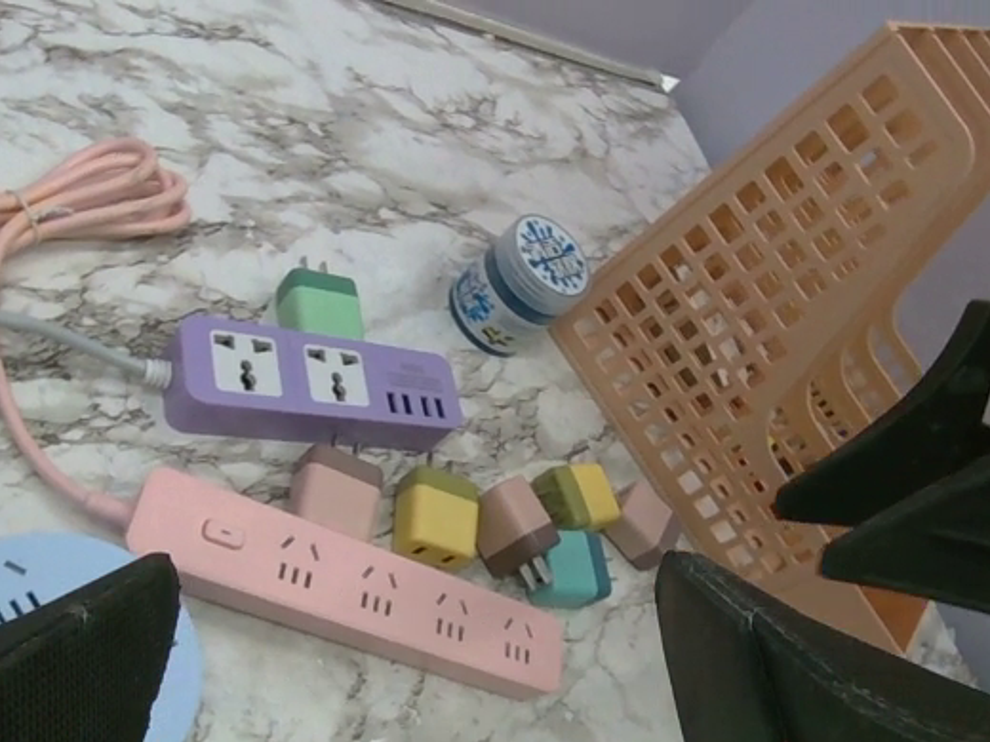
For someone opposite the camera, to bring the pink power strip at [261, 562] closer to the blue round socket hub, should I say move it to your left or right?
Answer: right
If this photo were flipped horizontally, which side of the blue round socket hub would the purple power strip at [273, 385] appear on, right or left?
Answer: left
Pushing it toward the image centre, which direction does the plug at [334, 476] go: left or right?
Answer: right
